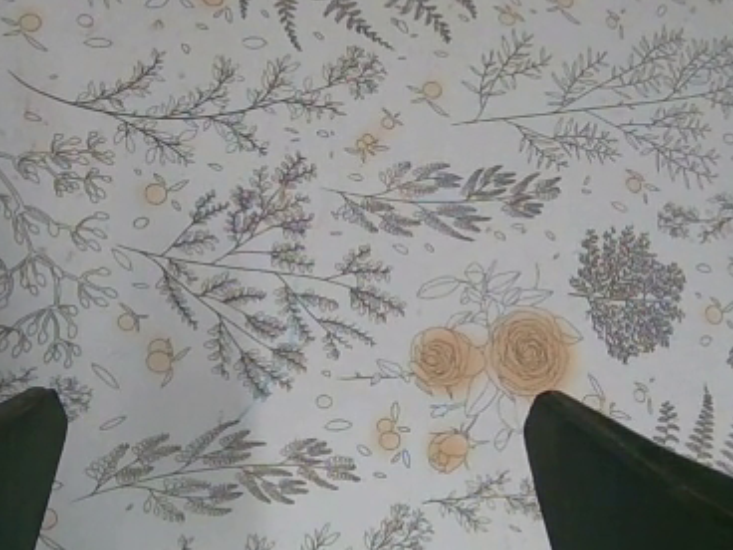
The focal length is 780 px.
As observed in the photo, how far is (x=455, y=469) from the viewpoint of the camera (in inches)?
12.89

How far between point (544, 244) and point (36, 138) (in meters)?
0.225

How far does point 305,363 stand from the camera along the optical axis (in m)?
0.320

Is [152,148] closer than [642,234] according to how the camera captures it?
Yes

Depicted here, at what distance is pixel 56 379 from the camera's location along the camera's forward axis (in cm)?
29.2

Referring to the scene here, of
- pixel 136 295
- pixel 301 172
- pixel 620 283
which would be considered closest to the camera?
pixel 136 295

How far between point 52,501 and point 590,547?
0.750 feet

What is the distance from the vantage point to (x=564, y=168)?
0.371 metres

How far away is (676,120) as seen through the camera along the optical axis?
39.3 centimetres

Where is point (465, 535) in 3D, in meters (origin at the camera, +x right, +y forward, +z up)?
(0.041, 0.323, -0.109)

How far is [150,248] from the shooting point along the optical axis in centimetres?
31.2

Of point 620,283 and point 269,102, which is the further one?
point 620,283

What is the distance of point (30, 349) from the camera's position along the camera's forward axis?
29.1cm

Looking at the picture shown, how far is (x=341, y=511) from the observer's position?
31.1cm

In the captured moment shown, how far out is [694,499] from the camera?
9.4cm

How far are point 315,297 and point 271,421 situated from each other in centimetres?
5.5

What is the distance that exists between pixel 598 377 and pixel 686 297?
2.43 inches

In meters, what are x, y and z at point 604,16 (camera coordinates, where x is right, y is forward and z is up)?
(0.117, 0.394, 0.127)

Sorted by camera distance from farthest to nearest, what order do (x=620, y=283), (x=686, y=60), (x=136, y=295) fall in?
(x=686, y=60) → (x=620, y=283) → (x=136, y=295)

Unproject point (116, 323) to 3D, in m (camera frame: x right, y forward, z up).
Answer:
(-0.100, 0.302, -0.019)

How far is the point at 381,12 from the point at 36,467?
284mm

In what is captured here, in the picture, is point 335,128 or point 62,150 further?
point 335,128

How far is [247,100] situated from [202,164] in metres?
0.036
